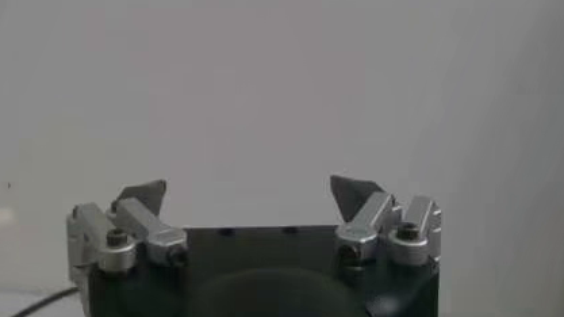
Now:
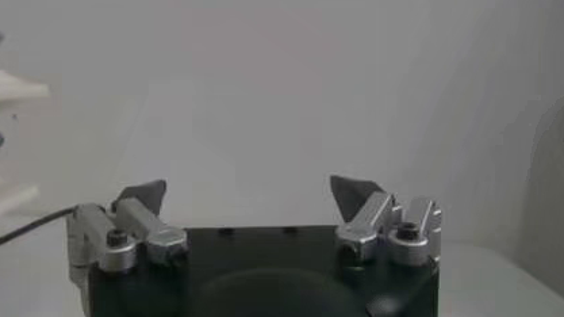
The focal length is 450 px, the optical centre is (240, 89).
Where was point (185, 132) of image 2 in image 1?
[188, 203]
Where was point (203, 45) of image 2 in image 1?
[207, 110]
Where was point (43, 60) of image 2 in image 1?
[39, 126]
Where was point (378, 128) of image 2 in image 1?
[397, 198]
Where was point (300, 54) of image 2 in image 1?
[311, 119]
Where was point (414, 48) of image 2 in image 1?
[435, 111]
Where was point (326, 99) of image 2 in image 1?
[340, 167]
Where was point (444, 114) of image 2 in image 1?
[470, 182]
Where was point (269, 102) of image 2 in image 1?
[278, 170]
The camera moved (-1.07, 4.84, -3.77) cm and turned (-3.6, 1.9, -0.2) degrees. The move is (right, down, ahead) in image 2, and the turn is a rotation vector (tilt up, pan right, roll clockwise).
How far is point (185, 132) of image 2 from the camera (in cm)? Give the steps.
Match in image 1: (188, 203)
Lens distortion: small
With the camera's turn undone = (188, 203) rotated by (3.6, -1.9, 0.2) degrees = (173, 174)
Parallax in y = 174 − 132 = 42 px
Pixels from centre = 174 − 89 = 85 px
Depth = (focal length × move down − pixels from centre × move ahead) ÷ parallax = (450 × 4.84 − 85 × (-3.77)) ÷ 42 = (2178 − (-320.45)) ÷ 42 = 2498.45 ÷ 42 = 59.5 cm
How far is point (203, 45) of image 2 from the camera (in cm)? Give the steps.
Match in image 1: (207, 110)
Lens distortion: small
With the camera's turn undone = (207, 110) rotated by (3.6, -1.9, 0.2) degrees = (192, 82)
Parallax in y = 82 − 45 = 37 px
Pixels from centre = 82 − 89 = -7 px
Depth = (focal length × move down − pixels from centre × move ahead) ÷ parallax = (450 × 4.84 − (-7) × (-3.77)) ÷ 37 = (2178 − 26.39) ÷ 37 = 2151.61 ÷ 37 = 58.2 cm
